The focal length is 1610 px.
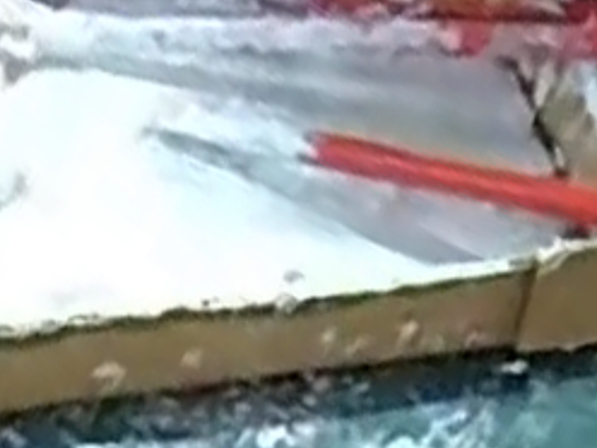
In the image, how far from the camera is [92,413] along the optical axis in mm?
435

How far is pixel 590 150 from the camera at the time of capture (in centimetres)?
47.4

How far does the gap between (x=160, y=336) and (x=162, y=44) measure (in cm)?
14.6

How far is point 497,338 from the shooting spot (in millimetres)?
434

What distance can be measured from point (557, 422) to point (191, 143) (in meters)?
0.153

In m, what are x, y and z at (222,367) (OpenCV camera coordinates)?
(-0.020, 0.038, 0.432)

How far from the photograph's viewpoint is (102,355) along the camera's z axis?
42.0 cm

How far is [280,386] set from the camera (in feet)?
1.441

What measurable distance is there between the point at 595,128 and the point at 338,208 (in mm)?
81

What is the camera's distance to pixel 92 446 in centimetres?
42.7

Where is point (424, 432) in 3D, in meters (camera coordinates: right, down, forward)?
(0.033, 0.055, 0.424)

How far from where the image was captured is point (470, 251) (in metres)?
0.474

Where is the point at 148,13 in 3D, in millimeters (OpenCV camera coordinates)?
(-51, -72, 543)

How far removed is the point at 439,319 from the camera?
429mm

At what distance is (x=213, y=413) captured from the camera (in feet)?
1.421

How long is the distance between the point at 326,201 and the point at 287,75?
56mm
